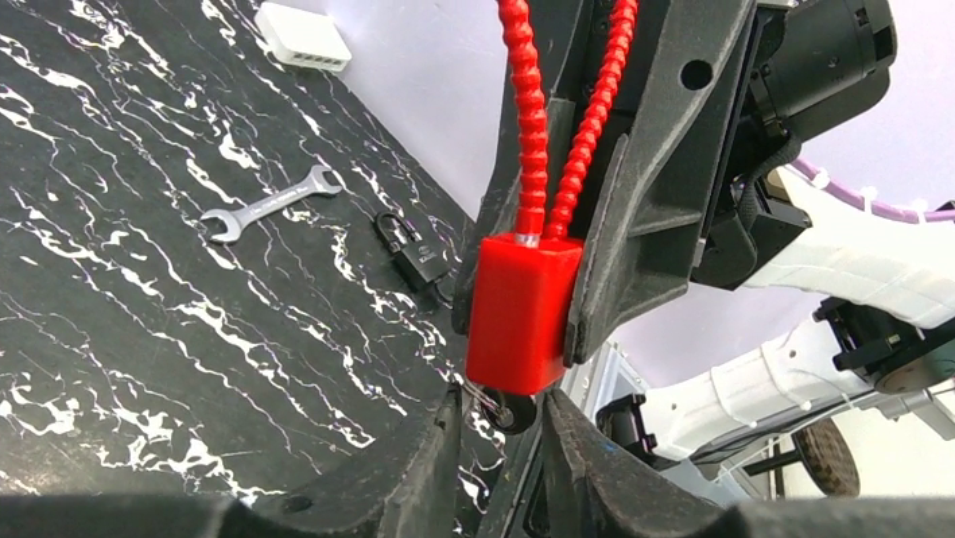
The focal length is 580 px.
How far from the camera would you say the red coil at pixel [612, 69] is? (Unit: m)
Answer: I'd estimate 0.137 meters.
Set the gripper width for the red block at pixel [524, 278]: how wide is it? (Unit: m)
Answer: I'd put it at 0.020 meters.
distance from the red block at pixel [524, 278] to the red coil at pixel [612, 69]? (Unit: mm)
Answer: About 59 millimeters apart.
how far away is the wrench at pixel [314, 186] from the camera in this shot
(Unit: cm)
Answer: Roughly 61.5 centimeters from the viewpoint.
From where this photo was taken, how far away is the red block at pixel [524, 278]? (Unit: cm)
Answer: Depth: 11.6 centimeters.
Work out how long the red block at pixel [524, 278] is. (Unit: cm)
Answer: It's 3.0 centimeters long.
